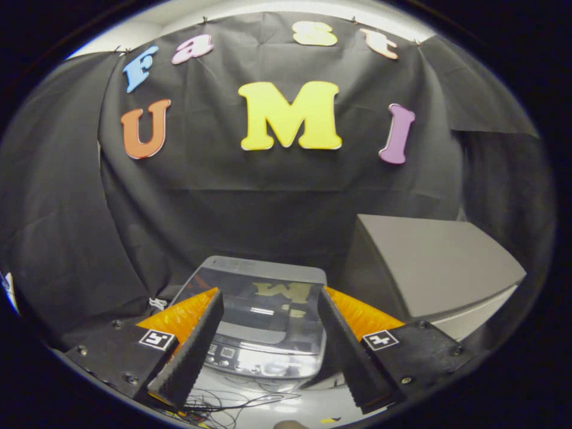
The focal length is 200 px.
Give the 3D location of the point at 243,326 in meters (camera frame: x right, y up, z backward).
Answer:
(-0.097, -0.306, -0.388)

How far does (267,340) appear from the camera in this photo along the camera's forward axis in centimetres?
34.8

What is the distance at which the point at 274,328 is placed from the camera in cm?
38.5

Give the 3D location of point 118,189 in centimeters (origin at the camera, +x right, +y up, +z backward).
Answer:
(-81.7, 15.7, -69.0)

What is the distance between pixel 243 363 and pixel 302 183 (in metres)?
0.661

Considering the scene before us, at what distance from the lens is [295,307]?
0.442m

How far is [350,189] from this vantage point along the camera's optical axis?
73.5 centimetres

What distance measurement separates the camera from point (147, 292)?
0.875 metres

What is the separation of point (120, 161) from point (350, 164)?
1004mm

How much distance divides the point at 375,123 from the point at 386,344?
0.767 m

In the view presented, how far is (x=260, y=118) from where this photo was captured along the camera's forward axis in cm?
59.0

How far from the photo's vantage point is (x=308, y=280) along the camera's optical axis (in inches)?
19.74

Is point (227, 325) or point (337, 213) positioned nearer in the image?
point (227, 325)

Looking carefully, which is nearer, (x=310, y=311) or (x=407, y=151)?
(x=310, y=311)

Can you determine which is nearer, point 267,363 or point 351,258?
point 267,363

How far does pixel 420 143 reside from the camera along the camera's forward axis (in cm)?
63.5

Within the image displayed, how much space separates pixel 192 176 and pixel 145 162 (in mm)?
257

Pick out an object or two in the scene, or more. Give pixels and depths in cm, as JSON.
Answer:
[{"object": "washing machine", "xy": [260, 322], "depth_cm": 40.2}, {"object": "grey box", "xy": [435, 268], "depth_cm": 21.1}]
